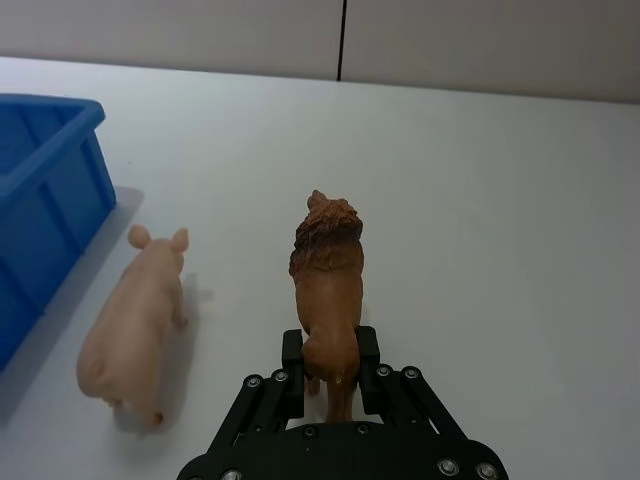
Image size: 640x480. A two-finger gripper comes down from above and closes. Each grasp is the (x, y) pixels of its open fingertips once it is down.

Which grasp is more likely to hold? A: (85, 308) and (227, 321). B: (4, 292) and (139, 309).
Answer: A

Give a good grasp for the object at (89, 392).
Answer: [[80, 323], [223, 323]]

